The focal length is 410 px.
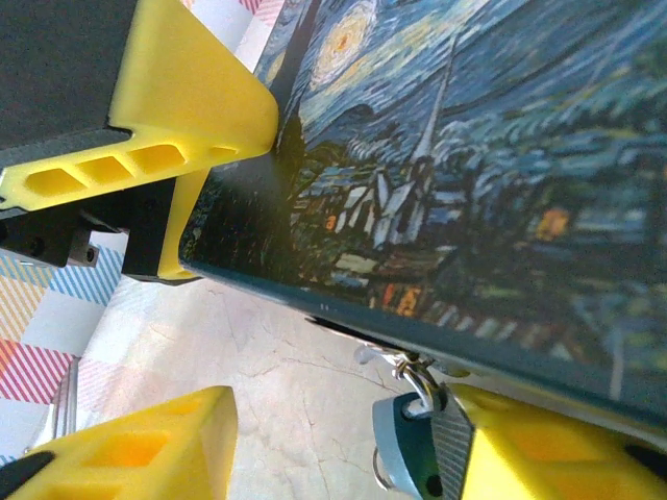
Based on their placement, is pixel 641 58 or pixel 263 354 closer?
pixel 641 58

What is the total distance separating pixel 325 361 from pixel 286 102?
107 mm

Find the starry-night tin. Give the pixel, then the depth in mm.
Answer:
(469, 156), 49 mm

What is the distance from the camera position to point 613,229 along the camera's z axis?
0.110 ft

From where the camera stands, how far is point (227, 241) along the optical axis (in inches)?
3.98

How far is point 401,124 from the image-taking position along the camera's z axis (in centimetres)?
6.3

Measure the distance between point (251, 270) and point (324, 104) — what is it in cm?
3.9

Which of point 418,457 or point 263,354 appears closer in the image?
point 418,457

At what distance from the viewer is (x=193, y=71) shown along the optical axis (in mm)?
85

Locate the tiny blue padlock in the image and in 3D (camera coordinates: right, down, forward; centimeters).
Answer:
[411,448], at (2.0, 4.7, 9.8)

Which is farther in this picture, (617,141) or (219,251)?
(219,251)

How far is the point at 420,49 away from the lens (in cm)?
6.6

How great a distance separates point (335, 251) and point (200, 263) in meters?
0.061

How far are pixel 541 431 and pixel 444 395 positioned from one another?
0.019 m

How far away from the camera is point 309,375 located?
0.578 feet

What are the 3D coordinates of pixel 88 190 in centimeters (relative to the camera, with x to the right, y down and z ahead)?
(-5.5, -1.4, 9.3)

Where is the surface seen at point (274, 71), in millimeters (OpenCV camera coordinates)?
(-17, -55, 125)

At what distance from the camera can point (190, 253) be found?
0.392 ft

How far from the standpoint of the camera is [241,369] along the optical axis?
222 millimetres
